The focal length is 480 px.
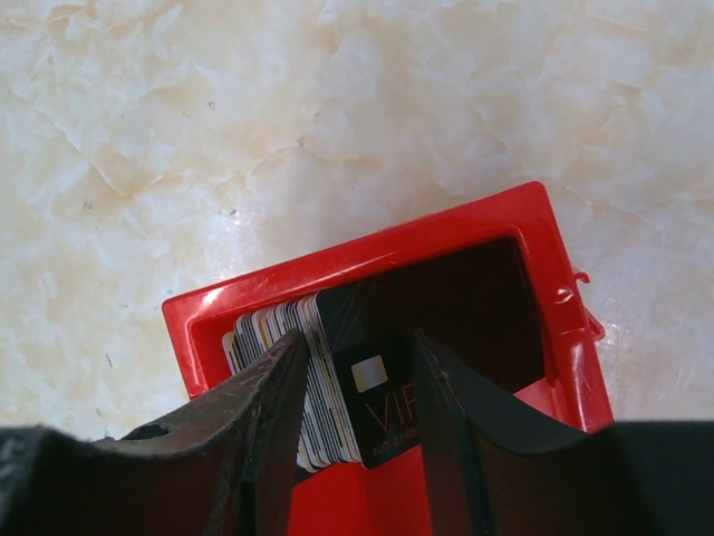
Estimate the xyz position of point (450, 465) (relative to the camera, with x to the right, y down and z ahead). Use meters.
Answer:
(0.017, 0.035, 0.085)

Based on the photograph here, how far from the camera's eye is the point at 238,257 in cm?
23.4

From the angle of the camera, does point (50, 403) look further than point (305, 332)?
Yes

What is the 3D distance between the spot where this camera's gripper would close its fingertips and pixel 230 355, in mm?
43

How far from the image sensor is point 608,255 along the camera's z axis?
18.5cm

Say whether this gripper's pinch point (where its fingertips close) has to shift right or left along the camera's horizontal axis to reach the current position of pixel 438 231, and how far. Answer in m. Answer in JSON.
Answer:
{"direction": "right", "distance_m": 0.020}

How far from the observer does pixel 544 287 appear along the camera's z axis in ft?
0.391

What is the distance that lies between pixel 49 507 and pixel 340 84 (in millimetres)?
204

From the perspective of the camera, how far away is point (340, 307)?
5.63 inches

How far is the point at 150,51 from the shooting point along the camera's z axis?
0.787 feet

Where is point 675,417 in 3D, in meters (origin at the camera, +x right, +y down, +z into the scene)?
(0.128, 0.060, 0.186)

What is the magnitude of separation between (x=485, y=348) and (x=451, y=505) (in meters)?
0.071

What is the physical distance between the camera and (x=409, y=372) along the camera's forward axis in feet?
0.477

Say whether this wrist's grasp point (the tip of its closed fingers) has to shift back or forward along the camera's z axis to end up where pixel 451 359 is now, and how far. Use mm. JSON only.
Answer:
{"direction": "back", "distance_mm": 36}

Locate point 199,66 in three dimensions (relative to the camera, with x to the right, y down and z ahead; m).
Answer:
(-0.075, -0.096, 0.232)

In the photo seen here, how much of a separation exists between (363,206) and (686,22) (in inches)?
5.52

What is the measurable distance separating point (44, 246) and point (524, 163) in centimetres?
25.4

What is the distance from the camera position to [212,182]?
235mm

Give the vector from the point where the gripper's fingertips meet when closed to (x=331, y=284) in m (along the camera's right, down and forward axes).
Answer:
(-0.009, -0.017, -0.009)

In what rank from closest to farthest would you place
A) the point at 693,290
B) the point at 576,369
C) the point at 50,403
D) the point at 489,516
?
the point at 489,516 → the point at 576,369 → the point at 693,290 → the point at 50,403

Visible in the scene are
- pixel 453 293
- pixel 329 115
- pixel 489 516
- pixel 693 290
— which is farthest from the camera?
pixel 329 115

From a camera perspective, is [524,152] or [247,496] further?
[524,152]

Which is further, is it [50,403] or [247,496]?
[50,403]

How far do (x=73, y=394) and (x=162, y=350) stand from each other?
6.8 cm

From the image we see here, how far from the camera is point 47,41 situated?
259mm

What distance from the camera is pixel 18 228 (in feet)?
0.902

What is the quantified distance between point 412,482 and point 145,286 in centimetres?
16.4
